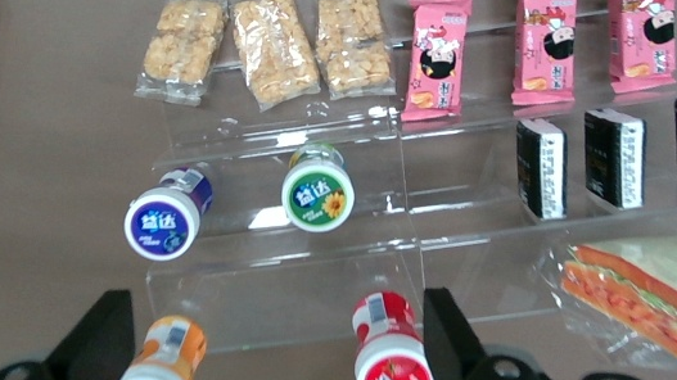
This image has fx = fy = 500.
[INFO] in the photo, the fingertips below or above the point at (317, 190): Below.
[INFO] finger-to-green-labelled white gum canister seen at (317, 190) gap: 8.8 inches.
